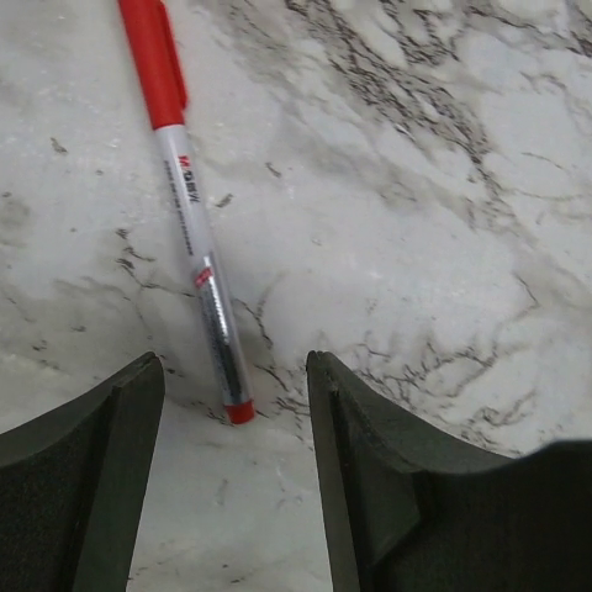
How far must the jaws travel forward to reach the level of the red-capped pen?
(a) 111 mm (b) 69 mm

(b)

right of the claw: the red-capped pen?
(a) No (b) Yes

(a)

